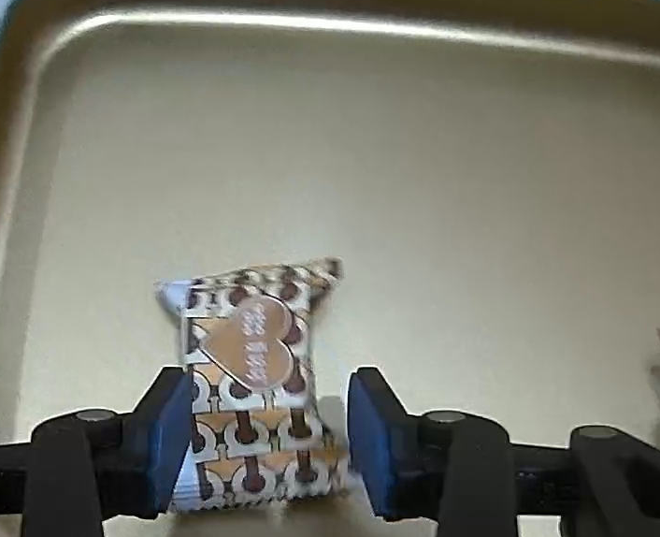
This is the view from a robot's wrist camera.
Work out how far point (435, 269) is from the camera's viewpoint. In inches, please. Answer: It's roughly 8.7 in from the lens.
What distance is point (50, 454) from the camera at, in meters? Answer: I'd say 0.087 m.
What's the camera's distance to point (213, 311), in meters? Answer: The depth is 0.183 m.
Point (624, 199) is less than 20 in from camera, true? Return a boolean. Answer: true
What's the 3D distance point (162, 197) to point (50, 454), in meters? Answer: roughly 0.140 m
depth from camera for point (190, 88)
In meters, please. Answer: About 0.234 m from the camera.
